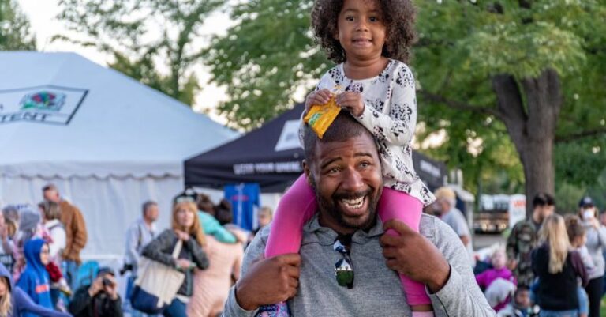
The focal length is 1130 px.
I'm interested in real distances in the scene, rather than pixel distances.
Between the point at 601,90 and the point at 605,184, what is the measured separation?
2805 cm

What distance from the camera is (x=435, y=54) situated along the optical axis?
64.6ft

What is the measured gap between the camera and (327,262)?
11.0 feet

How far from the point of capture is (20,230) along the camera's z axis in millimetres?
11805

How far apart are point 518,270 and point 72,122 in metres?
9.68

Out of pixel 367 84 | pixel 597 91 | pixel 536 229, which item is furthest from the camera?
pixel 597 91

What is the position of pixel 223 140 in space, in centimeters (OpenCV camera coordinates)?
(-138, -31, 1964)

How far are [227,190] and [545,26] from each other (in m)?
5.89

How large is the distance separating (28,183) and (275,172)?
5875 mm

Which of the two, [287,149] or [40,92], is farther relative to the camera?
[40,92]

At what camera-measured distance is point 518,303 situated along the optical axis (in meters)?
12.3

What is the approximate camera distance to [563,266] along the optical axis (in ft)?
36.8

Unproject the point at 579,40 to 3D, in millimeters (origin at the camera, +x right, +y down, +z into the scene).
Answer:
(4443, -1889, 18188)

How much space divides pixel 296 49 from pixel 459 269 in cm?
1646

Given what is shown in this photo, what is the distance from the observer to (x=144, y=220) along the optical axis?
12953 millimetres

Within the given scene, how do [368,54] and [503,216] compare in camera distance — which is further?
[503,216]

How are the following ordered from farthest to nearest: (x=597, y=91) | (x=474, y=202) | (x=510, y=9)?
(x=474, y=202), (x=597, y=91), (x=510, y=9)

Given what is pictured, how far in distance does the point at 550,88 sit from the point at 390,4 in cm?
1822

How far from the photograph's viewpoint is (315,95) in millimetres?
3428

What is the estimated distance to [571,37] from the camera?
1772 cm

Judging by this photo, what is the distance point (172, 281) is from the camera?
1091 cm

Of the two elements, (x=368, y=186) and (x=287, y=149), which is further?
(x=287, y=149)

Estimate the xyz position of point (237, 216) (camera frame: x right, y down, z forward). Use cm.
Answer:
(-86, 76, 1502)
